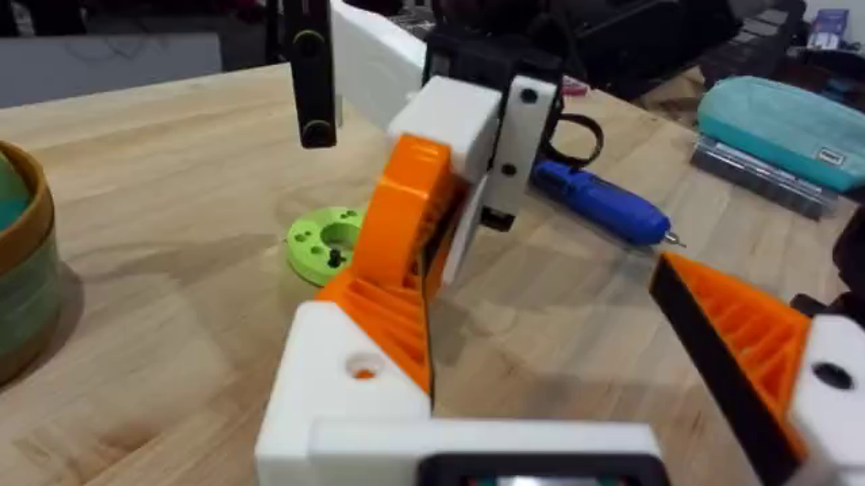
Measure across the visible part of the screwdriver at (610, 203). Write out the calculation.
True size ≈ 4.3 cm
Opposite edges: (600, 225), (618, 188)
Size in the image = √((618 - 600)² + (225 - 188)²) = 41 px
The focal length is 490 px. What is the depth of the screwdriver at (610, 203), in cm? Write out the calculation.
Depth = focal length · true size / size in the image = 490 · 4.3 / 41 = 51.4 cm
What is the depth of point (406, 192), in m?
0.150
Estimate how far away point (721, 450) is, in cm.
34.6
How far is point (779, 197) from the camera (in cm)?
69.1
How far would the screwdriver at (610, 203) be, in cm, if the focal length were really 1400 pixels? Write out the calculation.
Depth = focal length · true size / size in the image = 1400 · 4.3 / 41 = 146.8 cm
